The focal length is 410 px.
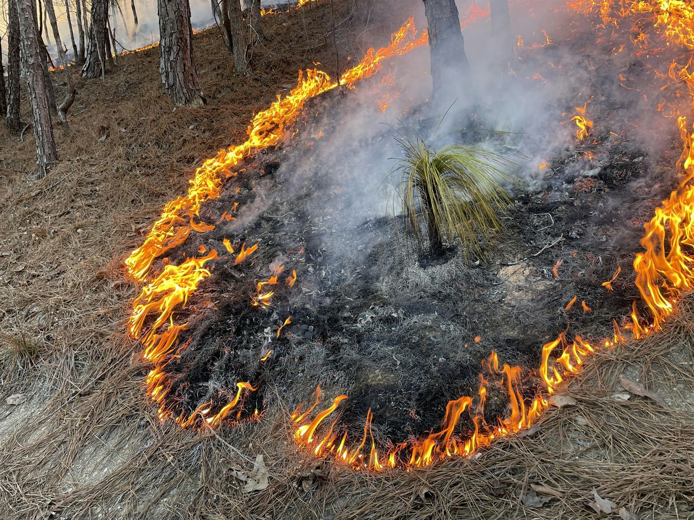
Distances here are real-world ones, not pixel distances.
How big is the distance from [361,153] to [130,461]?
12.5ft

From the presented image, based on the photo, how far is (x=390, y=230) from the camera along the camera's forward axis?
3.78 metres

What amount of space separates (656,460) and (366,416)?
136 cm

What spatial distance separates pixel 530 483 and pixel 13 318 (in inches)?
160

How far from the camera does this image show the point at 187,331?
3.13 meters

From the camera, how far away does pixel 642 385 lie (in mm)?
2135

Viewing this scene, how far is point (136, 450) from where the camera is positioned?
245cm

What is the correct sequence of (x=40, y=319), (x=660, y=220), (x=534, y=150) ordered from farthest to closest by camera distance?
(x=534, y=150)
(x=40, y=319)
(x=660, y=220)

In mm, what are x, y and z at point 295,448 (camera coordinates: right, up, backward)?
(-282, -1042, -2258)

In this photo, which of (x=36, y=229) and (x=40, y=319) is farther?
(x=36, y=229)

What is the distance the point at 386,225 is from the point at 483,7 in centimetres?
752

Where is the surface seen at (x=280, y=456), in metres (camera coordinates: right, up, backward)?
(-0.36, -1.08, -2.24)

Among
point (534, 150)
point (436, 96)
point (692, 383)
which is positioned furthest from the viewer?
point (436, 96)

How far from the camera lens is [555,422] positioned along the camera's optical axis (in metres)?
2.07

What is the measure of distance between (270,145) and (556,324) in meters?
4.13

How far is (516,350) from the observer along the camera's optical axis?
8.12 feet

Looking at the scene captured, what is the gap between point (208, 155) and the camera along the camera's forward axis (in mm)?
5656

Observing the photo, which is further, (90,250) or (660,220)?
(90,250)

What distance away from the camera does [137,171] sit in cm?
539

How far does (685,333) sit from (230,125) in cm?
583

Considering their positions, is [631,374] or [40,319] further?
[40,319]

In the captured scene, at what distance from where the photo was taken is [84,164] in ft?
18.4

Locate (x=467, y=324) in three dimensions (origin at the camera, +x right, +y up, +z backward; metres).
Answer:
(0.81, -0.43, -2.74)
